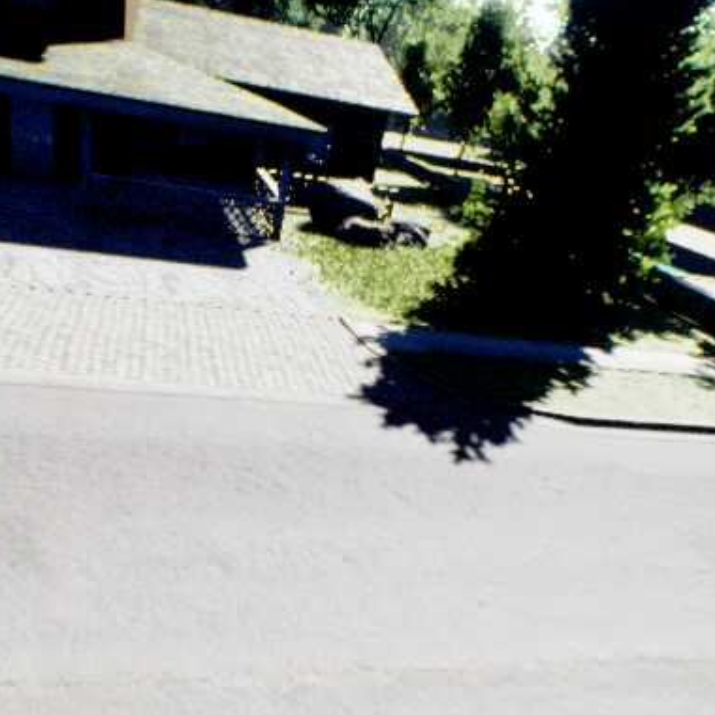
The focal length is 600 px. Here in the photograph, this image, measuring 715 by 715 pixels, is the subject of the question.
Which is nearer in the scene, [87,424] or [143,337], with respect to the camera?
[87,424]

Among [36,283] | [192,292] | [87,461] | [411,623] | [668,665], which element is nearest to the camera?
[411,623]

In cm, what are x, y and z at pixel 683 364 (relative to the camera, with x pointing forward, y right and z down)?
(1399, 688, 24)

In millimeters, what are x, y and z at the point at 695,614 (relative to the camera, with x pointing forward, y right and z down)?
(6389, 3390, 2648)

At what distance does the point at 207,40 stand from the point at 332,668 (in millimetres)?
25221

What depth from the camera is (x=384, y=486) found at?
23.4ft

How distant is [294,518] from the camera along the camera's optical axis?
6.18 meters

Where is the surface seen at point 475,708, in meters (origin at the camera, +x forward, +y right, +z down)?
(4.63, 0.91, 2.77)

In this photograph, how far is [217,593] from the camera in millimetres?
4993

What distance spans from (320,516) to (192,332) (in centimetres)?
477

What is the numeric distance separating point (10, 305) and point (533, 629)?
8.81m

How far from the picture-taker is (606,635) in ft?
18.9

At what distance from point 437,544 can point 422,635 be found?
1309 mm

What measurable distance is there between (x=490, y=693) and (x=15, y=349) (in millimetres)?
7269

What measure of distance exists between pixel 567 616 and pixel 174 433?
184 inches

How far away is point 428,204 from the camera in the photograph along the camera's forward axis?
28.4 metres

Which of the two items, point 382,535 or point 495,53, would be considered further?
point 495,53

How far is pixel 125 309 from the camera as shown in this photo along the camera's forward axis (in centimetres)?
1020

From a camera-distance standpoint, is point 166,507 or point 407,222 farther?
point 407,222

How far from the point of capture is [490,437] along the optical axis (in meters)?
8.92

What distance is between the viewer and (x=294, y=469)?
6989 mm

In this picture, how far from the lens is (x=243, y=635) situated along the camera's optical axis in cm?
467

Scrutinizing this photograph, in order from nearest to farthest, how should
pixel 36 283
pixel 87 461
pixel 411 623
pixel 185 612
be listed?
pixel 185 612, pixel 411 623, pixel 87 461, pixel 36 283
